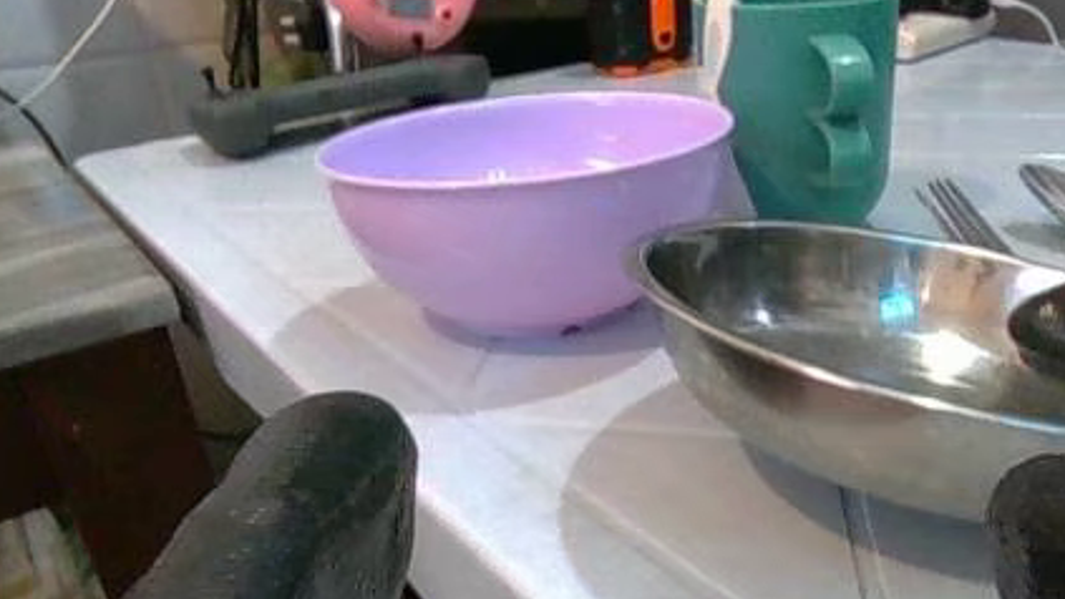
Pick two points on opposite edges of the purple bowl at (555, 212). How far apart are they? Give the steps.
Actual size ≈ 12.0 cm
Edge pixels: (349, 230), (715, 199)
Apparent size = √((715 - 349)² + (230 - 199)²) = 367 px
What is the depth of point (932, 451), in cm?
19.1
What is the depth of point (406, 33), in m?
0.763
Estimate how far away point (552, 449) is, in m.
0.286
